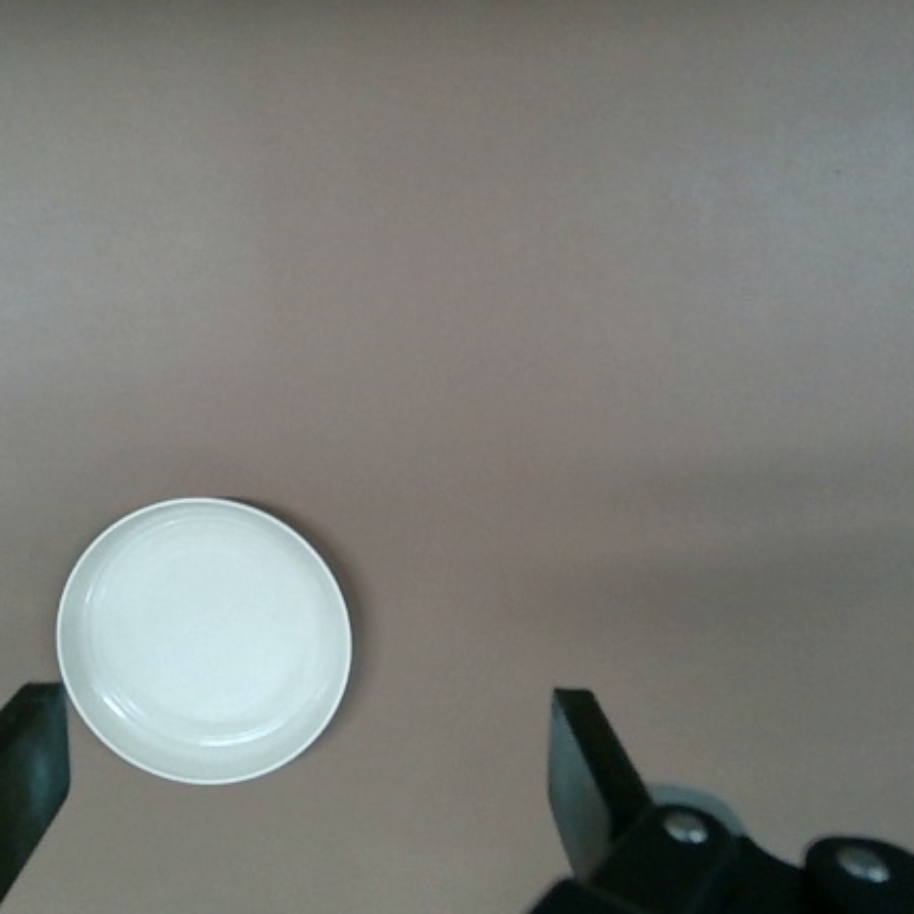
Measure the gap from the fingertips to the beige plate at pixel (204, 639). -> 428mm
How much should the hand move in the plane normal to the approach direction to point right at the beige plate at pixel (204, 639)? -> left by 100mm, then down by 146mm
